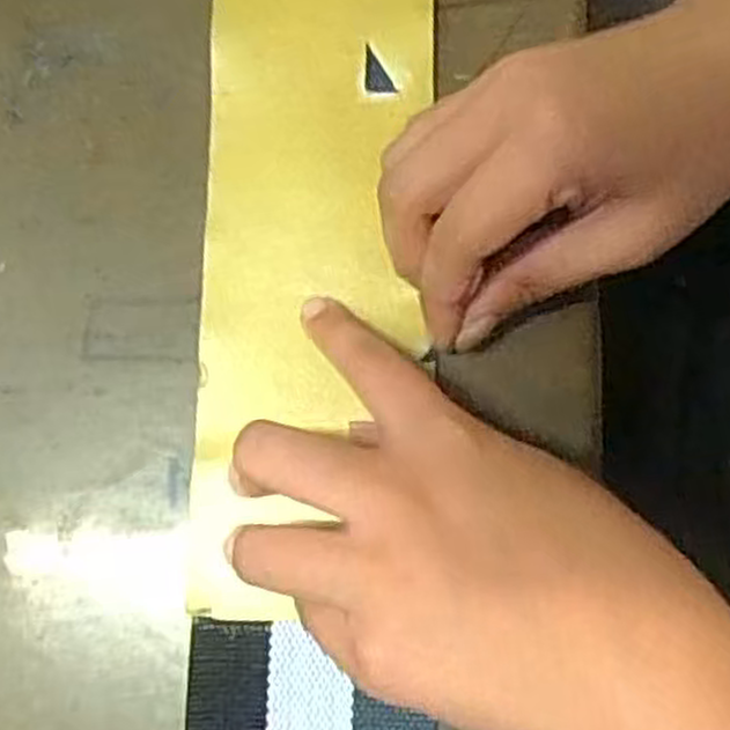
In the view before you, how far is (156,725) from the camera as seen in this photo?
27.8 cm

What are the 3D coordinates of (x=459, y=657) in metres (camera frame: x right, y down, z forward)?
(0.021, 0.065, 0.207)

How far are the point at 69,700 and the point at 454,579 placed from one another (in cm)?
14.1

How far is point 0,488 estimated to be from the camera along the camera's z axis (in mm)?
293

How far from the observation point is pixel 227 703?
279 mm

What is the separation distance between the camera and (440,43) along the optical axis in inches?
12.49

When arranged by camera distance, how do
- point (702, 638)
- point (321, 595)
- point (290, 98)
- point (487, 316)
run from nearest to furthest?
1. point (702, 638)
2. point (321, 595)
3. point (487, 316)
4. point (290, 98)

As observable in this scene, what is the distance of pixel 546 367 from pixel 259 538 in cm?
11.1

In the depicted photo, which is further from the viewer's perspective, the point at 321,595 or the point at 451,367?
the point at 451,367

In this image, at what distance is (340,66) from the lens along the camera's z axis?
1.020ft

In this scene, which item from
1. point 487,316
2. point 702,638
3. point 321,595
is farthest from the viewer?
point 487,316

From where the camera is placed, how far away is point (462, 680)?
20.7 cm

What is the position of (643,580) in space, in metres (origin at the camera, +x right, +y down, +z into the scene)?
(0.063, 0.049, 0.210)

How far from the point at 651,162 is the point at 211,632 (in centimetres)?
18.7

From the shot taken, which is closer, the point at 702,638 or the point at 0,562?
the point at 702,638

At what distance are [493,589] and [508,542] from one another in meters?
0.012

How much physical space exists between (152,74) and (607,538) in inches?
8.69

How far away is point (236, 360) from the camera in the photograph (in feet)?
0.976

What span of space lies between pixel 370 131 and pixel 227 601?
0.522 ft

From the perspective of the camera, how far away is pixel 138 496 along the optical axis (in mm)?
291

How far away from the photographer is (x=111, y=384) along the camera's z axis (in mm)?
298

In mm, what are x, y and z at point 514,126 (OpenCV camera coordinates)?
(39, -62, 235)

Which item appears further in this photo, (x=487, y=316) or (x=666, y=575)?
(x=487, y=316)
